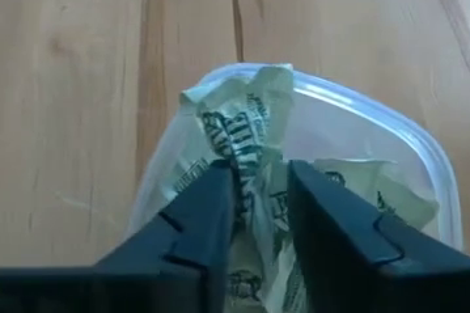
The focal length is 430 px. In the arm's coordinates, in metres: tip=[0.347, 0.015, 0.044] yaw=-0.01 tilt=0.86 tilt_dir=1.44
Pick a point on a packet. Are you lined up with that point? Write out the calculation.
Packet: at (237, 132)
Going straight down, the gripper lands at: (269, 183)
Error right in the image ≈ -0.009 m
Error up in the image ≈ 0.012 m
Image right, in the arm's axes = (cos(yaw), sin(yaw)) = (cos(-0.01), sin(-0.01)) = (1.000, -0.010)
Image up, in the arm's axes = (-sin(yaw), cos(yaw)) = (0.010, 1.000)
Move = error right × image right + error up × image up = -0.009 × (1.000, -0.010) + 0.012 × (0.010, 1.000) = (-0.009, 0.012) m
New position = tip + move = (0.347, 0.015) + (-0.009, 0.012) = (0.338, 0.027) m
Length of the move = √((-0.009)² + 0.012²) = 0.015 m
Lined up (within 0.02 m)? 0.015 < 0.02, so yes
